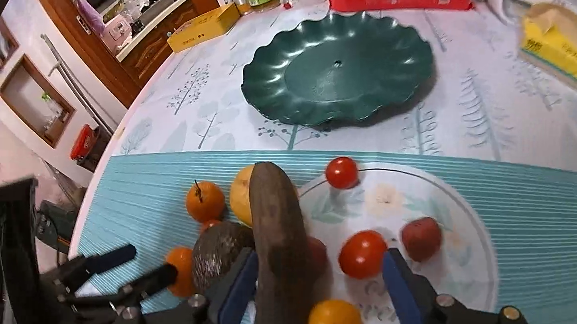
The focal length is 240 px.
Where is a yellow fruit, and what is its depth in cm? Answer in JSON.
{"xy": [334, 321], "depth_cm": 13.9}
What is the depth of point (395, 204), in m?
0.194
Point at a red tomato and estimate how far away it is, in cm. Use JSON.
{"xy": [362, 254], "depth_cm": 15.8}
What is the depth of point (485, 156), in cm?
19.3
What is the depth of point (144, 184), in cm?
28.2
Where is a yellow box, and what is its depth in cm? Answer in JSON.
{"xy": [203, 28], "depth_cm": 43.5}
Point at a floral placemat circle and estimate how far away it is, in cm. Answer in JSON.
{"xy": [459, 273], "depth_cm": 15.7}
